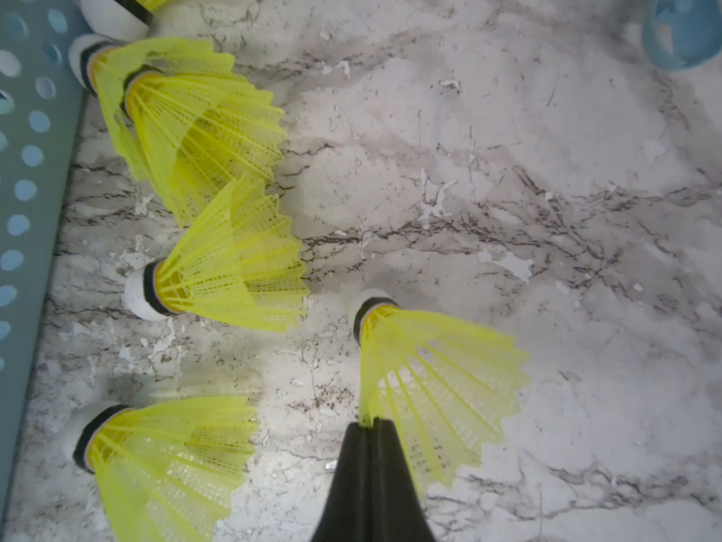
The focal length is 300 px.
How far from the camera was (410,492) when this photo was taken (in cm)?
6.8

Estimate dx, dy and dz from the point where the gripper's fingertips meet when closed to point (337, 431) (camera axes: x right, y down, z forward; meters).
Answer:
(-0.014, 0.030, 0.068)

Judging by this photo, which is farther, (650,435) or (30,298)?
(650,435)

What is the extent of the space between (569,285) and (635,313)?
0.042 metres

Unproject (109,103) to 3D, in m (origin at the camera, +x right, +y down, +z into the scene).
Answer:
(-0.101, -0.063, 0.122)

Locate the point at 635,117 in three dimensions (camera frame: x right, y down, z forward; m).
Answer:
(0.163, -0.085, 0.179)

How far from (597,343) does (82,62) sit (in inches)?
11.68

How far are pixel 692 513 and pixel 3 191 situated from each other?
377 millimetres

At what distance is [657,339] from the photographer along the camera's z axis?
0.574ft

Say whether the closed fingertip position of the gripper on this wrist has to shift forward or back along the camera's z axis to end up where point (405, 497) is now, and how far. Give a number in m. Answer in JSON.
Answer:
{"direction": "back", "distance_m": 0.030}

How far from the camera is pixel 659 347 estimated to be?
17.5cm

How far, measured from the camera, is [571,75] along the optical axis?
17.7 cm

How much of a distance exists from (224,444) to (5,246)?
0.124 metres

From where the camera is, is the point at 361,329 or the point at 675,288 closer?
the point at 361,329

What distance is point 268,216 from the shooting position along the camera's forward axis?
0.533 feet

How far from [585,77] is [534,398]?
177mm

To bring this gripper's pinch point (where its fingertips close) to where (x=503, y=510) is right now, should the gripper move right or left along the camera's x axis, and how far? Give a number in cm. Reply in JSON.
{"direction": "right", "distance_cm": 7.7}

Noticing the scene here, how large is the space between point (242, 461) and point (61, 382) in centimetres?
10.0

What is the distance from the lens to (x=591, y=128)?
17.7 cm

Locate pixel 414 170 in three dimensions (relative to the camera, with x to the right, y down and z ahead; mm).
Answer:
(30, -53, 170)

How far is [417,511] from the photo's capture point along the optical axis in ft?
0.207

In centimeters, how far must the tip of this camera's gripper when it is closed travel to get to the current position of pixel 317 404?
7.4

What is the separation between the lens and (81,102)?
16.1 cm

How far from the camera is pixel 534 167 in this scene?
174mm
